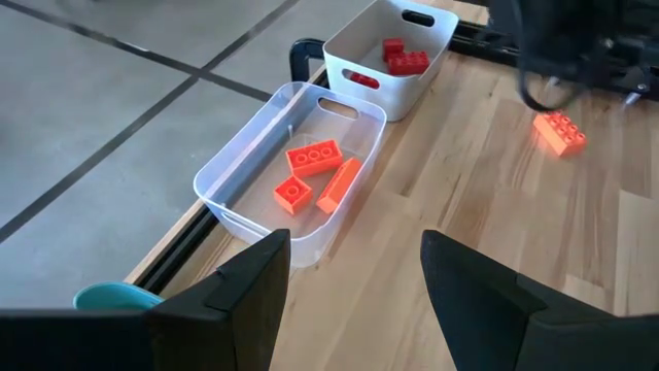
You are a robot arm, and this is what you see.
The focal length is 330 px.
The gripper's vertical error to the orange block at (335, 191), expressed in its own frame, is 7.6 cm down.
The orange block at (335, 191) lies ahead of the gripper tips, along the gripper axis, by 25.7 cm.
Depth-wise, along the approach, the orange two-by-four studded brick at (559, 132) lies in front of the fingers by 34.0 cm.
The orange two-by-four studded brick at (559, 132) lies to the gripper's right.
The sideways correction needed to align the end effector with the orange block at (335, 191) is 0.7 cm to the left.
